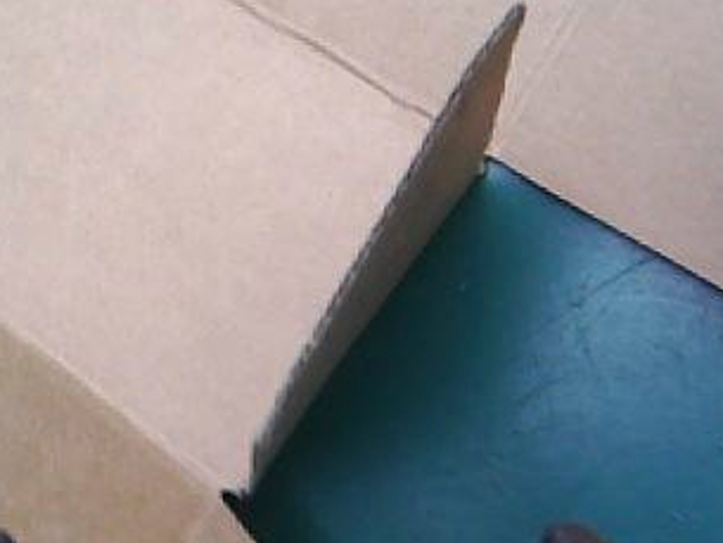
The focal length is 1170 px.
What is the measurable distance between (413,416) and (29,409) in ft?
0.322

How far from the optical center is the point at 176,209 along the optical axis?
298 mm

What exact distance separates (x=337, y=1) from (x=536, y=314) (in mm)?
93

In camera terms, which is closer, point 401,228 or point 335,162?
point 401,228

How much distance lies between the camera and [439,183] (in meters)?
0.238

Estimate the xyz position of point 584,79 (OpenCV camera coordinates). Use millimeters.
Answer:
(51, -44, 277)

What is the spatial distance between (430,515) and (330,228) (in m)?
0.073

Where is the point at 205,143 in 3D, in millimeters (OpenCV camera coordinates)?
(-40, -33, 299)

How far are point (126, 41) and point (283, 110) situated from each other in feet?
0.164

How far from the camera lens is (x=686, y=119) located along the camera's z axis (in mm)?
270

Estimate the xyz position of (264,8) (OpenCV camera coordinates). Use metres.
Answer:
(-0.025, -0.068, 0.303)

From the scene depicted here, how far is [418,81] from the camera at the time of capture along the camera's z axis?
0.288 meters

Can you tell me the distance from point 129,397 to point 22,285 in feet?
0.142

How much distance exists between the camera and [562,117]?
277 mm

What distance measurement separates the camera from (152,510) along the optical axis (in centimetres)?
28.3

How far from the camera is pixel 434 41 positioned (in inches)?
11.36

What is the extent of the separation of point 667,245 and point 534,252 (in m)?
0.029

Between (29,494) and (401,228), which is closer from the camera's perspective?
(401,228)

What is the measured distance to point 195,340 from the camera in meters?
0.291

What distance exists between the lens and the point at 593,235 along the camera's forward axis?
0.897 ft
